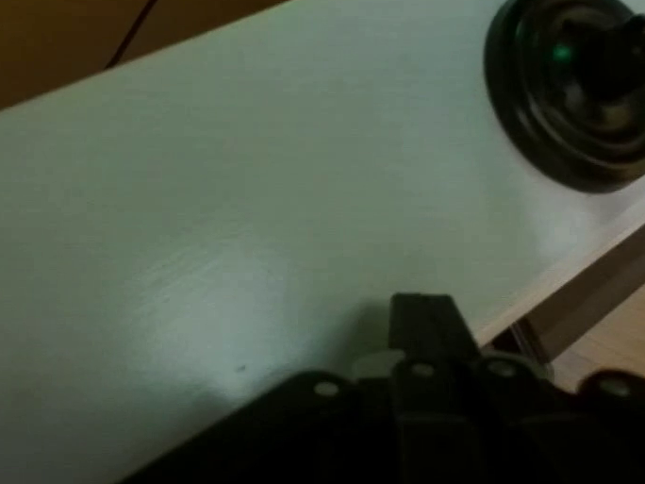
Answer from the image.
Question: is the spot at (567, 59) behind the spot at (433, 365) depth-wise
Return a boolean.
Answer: True

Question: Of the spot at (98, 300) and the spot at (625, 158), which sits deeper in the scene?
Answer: The spot at (625, 158)

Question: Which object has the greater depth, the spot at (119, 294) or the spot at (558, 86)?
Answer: The spot at (558, 86)

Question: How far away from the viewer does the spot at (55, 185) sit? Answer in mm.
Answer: 164 millimeters

